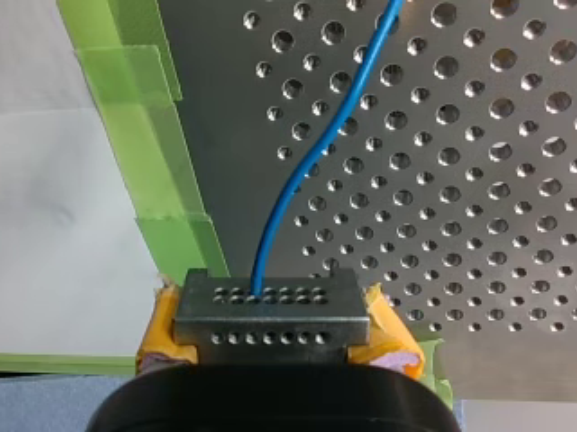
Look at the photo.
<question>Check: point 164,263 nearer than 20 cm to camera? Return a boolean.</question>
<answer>False</answer>
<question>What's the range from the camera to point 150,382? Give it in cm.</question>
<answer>8.5 cm</answer>
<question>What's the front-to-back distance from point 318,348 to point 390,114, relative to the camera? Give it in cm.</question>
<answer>12.6 cm</answer>
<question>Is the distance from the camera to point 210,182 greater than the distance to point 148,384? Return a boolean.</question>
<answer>True</answer>
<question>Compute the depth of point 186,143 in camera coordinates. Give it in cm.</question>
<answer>25.7 cm</answer>
